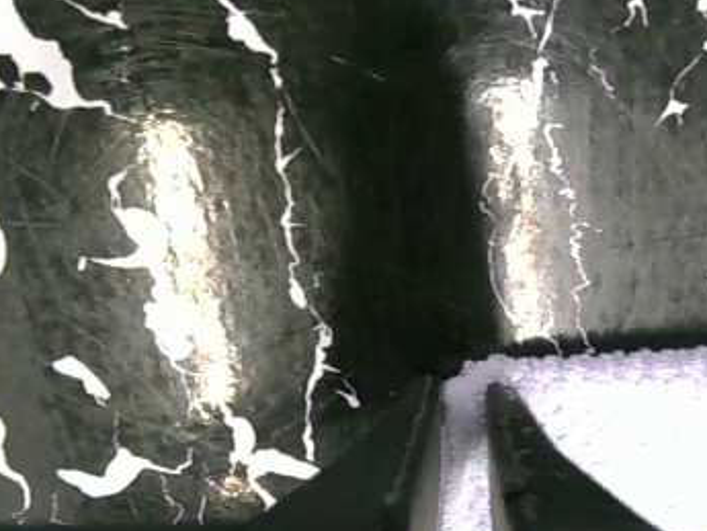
From the camera, how far is pixel (603,345)?
A. 14.7cm
B. 7.5cm
C. 28.7cm
D. 56.2cm
=> A. 14.7cm
In this image, is pixel (546,380) over 20cm away from the camera?
A. Yes
B. No
=> B. No
Estimate how far from the lens pixel (398,201) is.
A. 14.0cm
B. 5.6cm
C. 22.1cm
D. 8.8cm
=> A. 14.0cm
